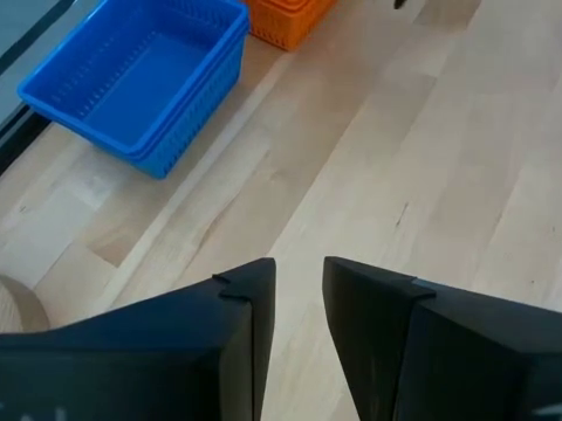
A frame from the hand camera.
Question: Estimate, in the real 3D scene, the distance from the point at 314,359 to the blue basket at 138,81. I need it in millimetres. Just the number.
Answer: 298

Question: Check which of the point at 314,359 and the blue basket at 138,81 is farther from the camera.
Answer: blue basket at 138,81

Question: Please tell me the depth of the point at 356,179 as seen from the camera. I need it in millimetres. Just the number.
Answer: 325

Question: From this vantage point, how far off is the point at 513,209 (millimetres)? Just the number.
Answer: 312

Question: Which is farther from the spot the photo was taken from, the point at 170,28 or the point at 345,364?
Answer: point at 170,28

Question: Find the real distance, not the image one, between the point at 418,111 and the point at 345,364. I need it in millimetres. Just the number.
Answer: 312

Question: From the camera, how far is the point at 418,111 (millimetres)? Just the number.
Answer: 354

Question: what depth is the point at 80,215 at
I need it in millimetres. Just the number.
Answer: 314

